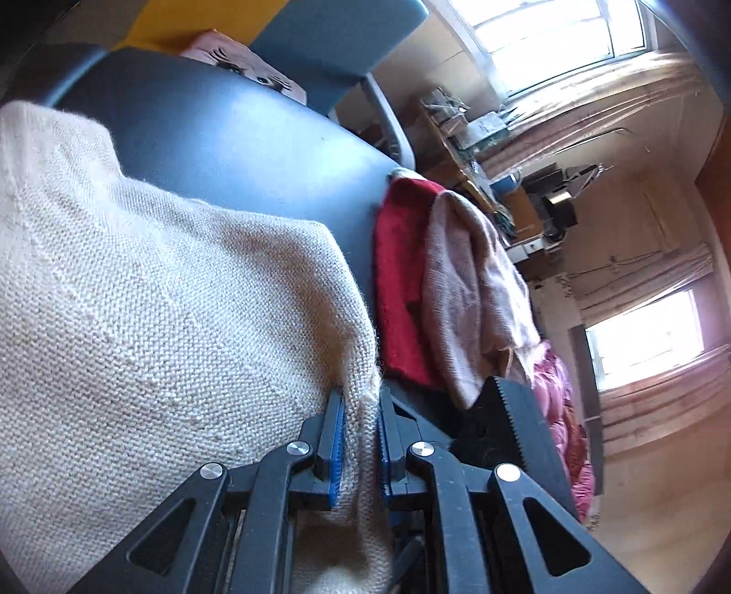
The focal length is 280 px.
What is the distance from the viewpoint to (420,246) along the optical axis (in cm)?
33.8

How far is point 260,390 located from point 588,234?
9.625ft

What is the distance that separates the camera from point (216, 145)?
18.7 cm

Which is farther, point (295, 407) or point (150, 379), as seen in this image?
point (295, 407)

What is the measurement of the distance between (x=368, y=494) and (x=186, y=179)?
230 millimetres

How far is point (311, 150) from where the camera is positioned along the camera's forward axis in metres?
0.28

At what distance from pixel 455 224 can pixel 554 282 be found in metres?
2.69

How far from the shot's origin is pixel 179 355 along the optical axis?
0.11 m

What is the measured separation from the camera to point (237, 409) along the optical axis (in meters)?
0.12

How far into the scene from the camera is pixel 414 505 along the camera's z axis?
7.3 cm

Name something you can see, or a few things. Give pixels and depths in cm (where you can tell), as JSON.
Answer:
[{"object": "red garment", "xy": [398, 273]}, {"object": "beige knit sweater", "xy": [150, 283], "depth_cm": 11.2}, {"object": "dark table", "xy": [219, 137], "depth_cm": 19.1}]

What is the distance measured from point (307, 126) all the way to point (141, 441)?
0.35m

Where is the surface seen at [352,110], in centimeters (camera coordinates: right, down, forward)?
(-3.3, -95.9, 105.2)

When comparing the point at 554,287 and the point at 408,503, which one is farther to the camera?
the point at 554,287

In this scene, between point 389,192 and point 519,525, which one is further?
point 389,192

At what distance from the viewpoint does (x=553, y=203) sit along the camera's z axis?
1793 millimetres

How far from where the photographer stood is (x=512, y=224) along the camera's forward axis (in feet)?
5.66

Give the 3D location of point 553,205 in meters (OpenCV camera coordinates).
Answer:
(1.637, -0.942, 1.834)
